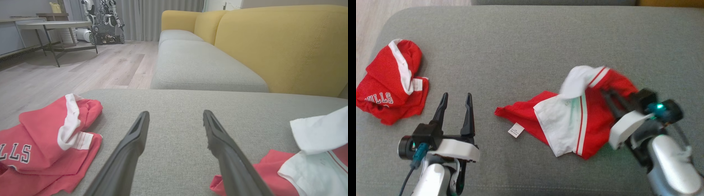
Which object, the surface at (35, 55) or the lettered garment @ (44, 142), has more distance to the camera? the surface at (35, 55)
how far away is the task garment @ (317, 164) from the camera in this shot 17.4 cm
Range to the surface at (171, 82)? 59.2 cm
Estimate how far from the lens the surface at (79, 161) is. 19.2 cm
is the surface at (140, 24) further away than 400 cm from cam no
